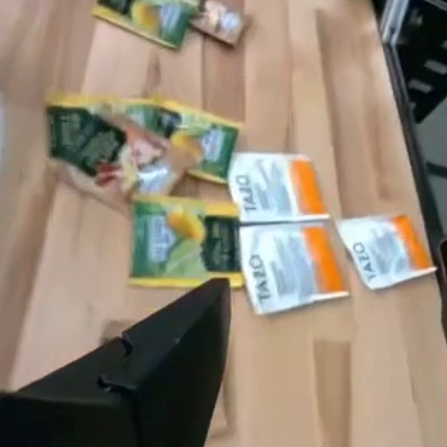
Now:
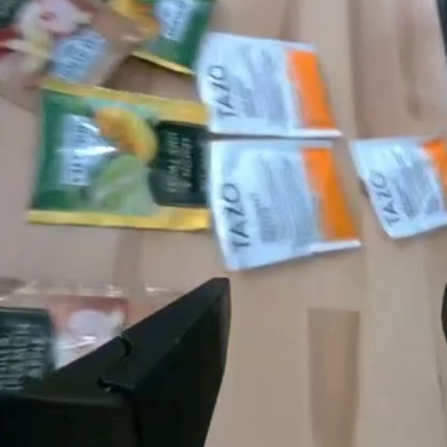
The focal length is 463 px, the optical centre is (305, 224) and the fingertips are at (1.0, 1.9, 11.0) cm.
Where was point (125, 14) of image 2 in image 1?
[181, 146]
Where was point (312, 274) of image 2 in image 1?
[314, 316]
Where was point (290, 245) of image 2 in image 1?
[297, 295]
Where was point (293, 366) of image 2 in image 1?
[304, 381]
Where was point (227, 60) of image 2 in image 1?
[248, 171]
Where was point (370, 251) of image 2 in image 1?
[356, 298]
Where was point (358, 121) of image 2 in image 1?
[342, 206]
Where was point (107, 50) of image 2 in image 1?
[171, 172]
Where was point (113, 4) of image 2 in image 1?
[173, 141]
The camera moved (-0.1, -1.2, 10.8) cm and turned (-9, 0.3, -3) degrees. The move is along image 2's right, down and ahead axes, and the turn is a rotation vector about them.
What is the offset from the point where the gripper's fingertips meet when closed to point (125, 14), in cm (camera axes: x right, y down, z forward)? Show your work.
Match in image 1: (181, 146)
Lens distortion: small
Corrected for the turn = (181, 146) rotated by (9, -0.3, 3) degrees = (180, 62)
Disparity in x = 180 − 125 = 55 px
Pixels from centre = 180 − 305 = -125 px
Depth = (focal length × move right − pixels from centre × move ahead) / disparity = (463 × (-0.1) − (-125) × 10.8) / 55 = (-46.3 − (-1350)) / 55 = 1303.7 / 55 = 23.7 cm
Right of the camera = (x − centre x) × depth / focal length = (125 − 305) × 23.7 / 463 = -9.2 cm
Down from the camera = (y − centre y) × depth / focal length = (14 − 224) × 23.7 / 463 = -10.7 cm
From the fingertips = (right, down, depth) − fingertips = (-9.2, -10.7, 23.7) − (1.0, 1.9, 11.0) = (-10.2, -12.6, 12.7) cm
Between the fingers? no
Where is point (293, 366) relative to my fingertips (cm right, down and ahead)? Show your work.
Match in image 1: (304, 381)
Lens distortion: small
Corrected for the turn = (304, 381) rotated by (9, -0.3, 3) degrees = (296, 303)
Disparity in y = 303 − 366 = -63 px
Pixels from centre = 303 − 224 = 79 px
Depth = (focal length × move down − pixels from centre × move ahead) / disparity = (463 × (-1.2) − 79 × 10.8) / (-63) = (-555.6 − 853.2) / (-63) = -1408.8 / (-63) = 22.4 cm
Right of the camera = (x − centre x) × depth / focal length = (293 − 305) × 22.4 / 463 = -0.6 cm
Down from the camera = (y − centre y) × depth / focal length = (366 − 224) × 22.4 / 463 = 6.9 cm
From the fingertips = (right, down, depth) − fingertips = (-0.6, 6.9, 22.4) − (1.0, 1.9, 11.0) = (-1.6, 5.0, 11.4) cm
Between the fingers? no
